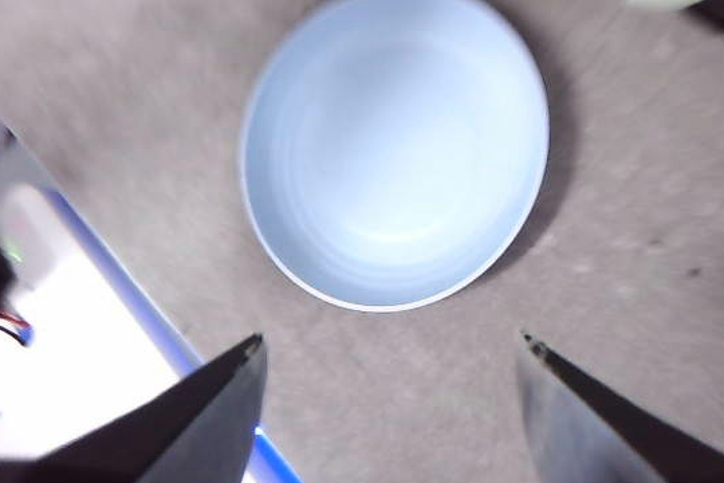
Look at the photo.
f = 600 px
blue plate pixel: <393, 141>
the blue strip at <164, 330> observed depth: 43.9 centimeters
